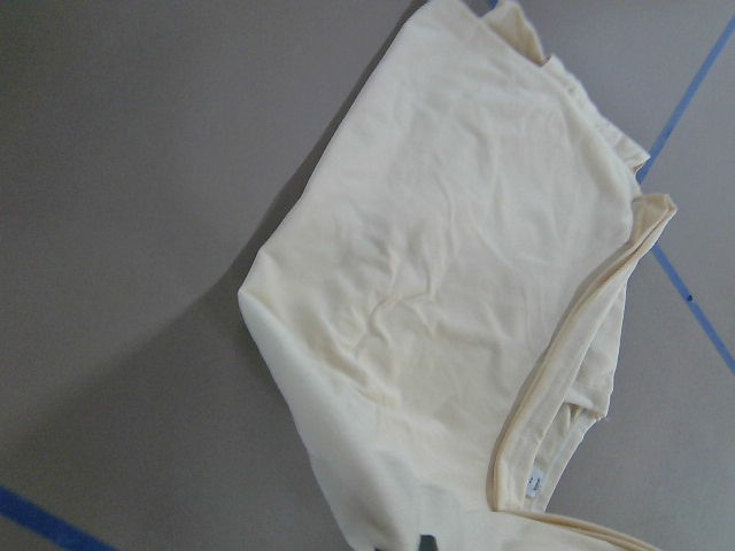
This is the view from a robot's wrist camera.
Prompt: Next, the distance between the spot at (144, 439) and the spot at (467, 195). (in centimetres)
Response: 24.0 cm

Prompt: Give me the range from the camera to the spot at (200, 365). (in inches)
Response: 11.1 in

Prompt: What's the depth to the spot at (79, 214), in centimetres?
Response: 25.4 cm

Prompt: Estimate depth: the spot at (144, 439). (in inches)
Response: 10.7 in

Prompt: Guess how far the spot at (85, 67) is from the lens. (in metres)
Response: 0.251 m

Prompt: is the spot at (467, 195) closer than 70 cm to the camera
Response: yep

